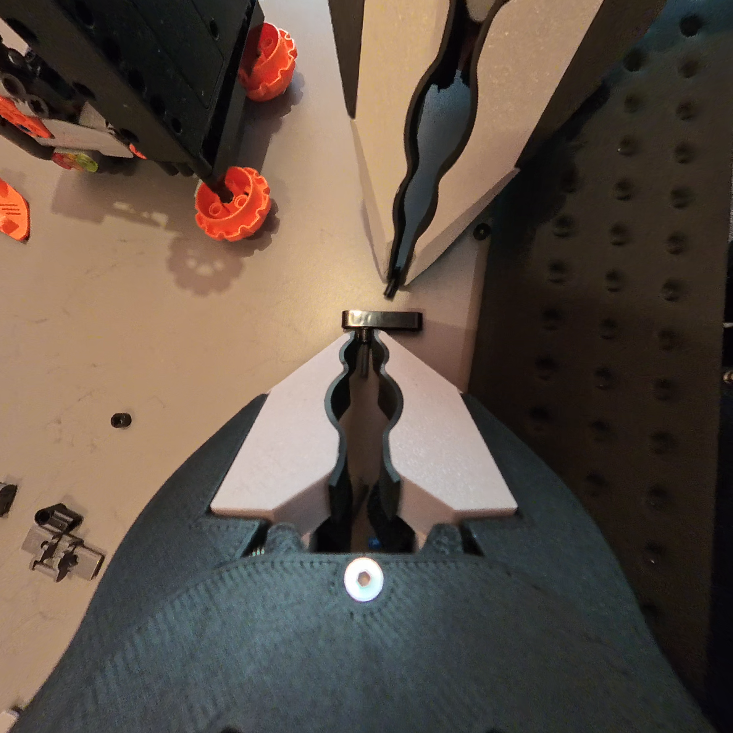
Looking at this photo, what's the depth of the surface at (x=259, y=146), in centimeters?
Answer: approximately 17.0 cm
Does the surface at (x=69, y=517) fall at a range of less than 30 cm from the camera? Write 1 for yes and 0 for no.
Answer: 1
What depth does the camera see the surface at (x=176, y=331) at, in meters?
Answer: approximately 0.159 m
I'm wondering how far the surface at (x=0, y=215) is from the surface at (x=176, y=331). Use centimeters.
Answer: approximately 11.3 cm
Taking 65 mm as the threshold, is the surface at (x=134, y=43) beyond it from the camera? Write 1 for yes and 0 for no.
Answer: 1
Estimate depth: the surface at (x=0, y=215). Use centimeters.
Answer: approximately 16.2 cm
